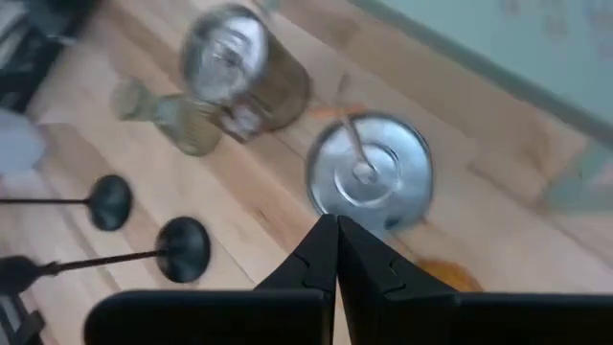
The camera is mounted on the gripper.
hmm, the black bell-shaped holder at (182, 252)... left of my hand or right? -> Left.
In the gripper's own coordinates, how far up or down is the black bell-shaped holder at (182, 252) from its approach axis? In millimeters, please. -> Down: 127mm.
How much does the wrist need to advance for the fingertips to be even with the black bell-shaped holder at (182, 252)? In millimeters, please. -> 167mm.
